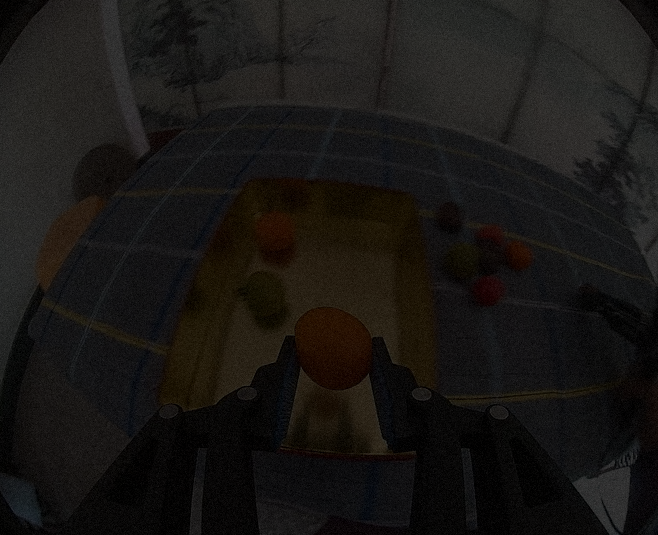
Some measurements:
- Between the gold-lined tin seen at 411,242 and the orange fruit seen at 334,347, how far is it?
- about 172 mm
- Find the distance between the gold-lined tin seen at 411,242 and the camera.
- about 245 mm
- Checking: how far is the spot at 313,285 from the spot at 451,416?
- about 186 mm
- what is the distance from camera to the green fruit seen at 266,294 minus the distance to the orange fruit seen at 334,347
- about 97 mm
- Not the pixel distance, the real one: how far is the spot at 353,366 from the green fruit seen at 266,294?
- about 115 mm
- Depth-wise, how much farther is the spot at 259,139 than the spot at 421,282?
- about 209 mm
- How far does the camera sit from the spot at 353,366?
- about 100 mm
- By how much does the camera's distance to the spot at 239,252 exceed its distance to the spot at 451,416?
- about 193 mm
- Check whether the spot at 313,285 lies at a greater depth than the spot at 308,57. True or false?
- false
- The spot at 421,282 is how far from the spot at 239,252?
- about 174 mm
